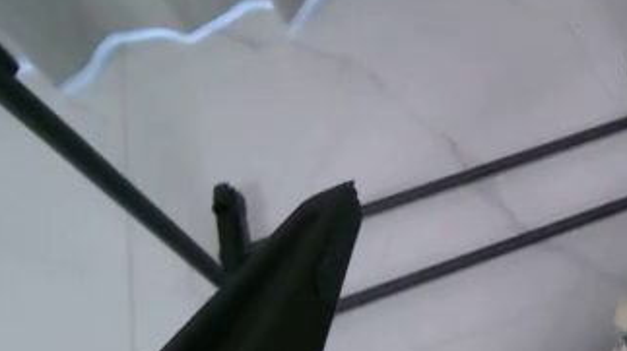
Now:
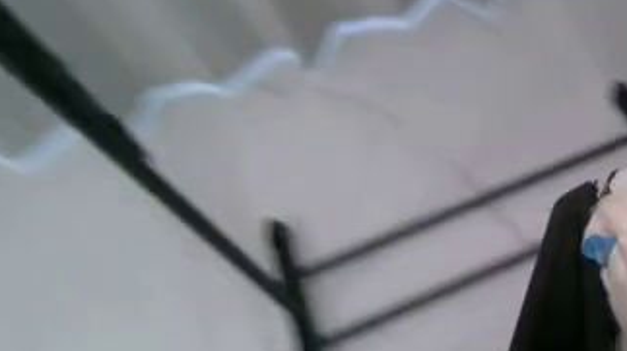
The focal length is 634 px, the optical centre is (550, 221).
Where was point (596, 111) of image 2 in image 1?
[610, 85]
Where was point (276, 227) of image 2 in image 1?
[228, 195]
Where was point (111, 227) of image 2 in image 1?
[38, 183]
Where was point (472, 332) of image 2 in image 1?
[445, 331]
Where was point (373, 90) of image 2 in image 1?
[358, 48]
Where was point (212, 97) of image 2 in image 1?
[175, 47]
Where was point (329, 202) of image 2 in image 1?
[292, 169]
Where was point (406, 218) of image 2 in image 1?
[380, 192]
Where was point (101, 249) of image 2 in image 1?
[22, 206]
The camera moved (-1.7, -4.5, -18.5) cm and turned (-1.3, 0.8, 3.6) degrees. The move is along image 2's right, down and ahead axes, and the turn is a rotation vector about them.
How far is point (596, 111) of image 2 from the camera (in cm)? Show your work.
Same point in image 1: (610, 85)
Lens distortion: small
Without the rotation = (610, 85) rotated by (1.3, -0.8, -3.6) degrees = (592, 67)
Shift in y = 67 − 111 = -44 px
Pixels from centre = 67 − 221 = -154 px
Depth = (focal length × move down − pixels from centre × move ahead) ÷ shift = (634 × (-4.5) − (-154) × (-18.5)) ÷ (-44) = (-2853 − 2849) ÷ (-44) = -5702 ÷ (-44) = 129.6 cm
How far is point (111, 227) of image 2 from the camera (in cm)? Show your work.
Same point in image 1: (38, 183)
Lens distortion: too large to triangulate
Estimated depth ≈ 118.8 cm
